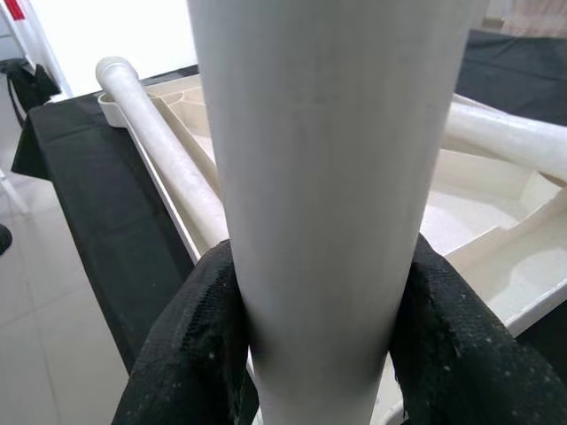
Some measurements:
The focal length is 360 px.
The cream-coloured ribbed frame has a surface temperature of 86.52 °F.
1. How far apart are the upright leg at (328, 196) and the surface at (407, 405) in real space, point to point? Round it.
0.05 m
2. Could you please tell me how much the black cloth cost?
Sorry, the photo can't show its price.
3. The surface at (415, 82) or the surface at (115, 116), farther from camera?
the surface at (115, 116)
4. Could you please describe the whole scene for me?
A large, smooth white tapered piece stands upright in the foreground, between two dark gripper fingers. Behind it, a cream-coloured frame with raised ribs and pale tubes lying along it rests on a black-covered surface. A light tiled floor can be seen on the left.
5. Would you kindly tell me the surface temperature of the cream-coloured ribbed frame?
The frame's surface temperature is 86.52 °F.
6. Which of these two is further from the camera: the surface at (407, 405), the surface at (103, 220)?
the surface at (103, 220)
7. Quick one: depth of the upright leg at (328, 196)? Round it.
0.05 m
